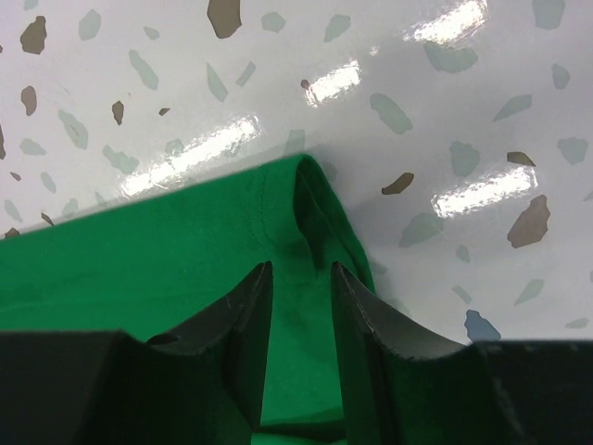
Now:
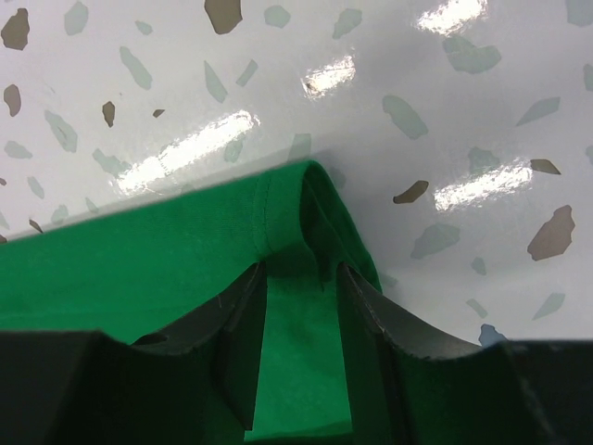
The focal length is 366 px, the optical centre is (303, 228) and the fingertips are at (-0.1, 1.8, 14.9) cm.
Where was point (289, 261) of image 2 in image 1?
[284, 249]
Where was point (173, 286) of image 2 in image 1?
[176, 275]
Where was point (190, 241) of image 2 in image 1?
[192, 230]
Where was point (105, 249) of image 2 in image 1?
[112, 240]
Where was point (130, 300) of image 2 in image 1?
[135, 289]
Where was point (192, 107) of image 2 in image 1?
[195, 105]
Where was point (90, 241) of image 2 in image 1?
[98, 233]
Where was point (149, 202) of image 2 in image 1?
[154, 195]
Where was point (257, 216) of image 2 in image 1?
[254, 206]
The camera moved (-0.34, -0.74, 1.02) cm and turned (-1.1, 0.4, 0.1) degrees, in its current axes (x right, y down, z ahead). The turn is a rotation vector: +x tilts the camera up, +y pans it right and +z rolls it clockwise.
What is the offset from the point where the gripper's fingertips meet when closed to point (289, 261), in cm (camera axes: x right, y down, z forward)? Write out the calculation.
In image 1: (284, 249)
Lens distortion: small
With the camera's turn undone = (284, 249) rotated by (1.1, -0.4, -0.1) degrees = (281, 242)
Parallax in y = 242 - 261 = -19 px
Pixels from centre = 242 - 228 = 14 px
Depth = (focal length * move down - pixels from centre * move ahead) / parallax = (366 * (-0.74) - 14 * 1.02) / (-19) = (-270.84 - 14.28) / (-19) = -285.12 / (-19) = 15.0 cm
Right of the camera = (x - centre x) * depth / focal length = (289 - 303) * 15.0 / 366 = -0.6 cm
Down from the camera = (y - centre y) * depth / focal length = (261 - 228) * 15.0 / 366 = 1.4 cm
From the fingertips = (right, down, depth) - fingertips = (-0.6, 1.4, 15.0) - (-0.1, 1.8, 14.9) = (-0.5, -0.4, 0.1) cm
Between the fingers? yes
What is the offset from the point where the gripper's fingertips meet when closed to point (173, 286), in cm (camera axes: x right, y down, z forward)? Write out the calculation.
In image 1: (176, 275)
Lens distortion: small
With the camera's turn undone = (176, 275) rotated by (1.1, -0.4, -0.1) degrees = (174, 268)
Parallax in y = 268 - 286 = -18 px
Pixels from centre = 268 - 228 = 40 px
Depth = (focal length * move down - pixels from centre * move ahead) / parallax = (366 * (-0.74) - 40 * 1.02) / (-18) = (-270.84 - 40.8) / (-18) = -311.64 / (-18) = 17.3 cm
Right of the camera = (x - centre x) * depth / focal length = (173 - 303) * 17.3 / 366 = -6.1 cm
Down from the camera = (y - centre y) * depth / focal length = (286 - 228) * 17.3 / 366 = 2.7 cm
From the fingertips = (right, down, depth) - fingertips = (-6.1, 2.7, 17.3) - (-0.1, 1.8, 14.9) = (-6.0, 0.9, 2.4) cm
Between the fingers? no
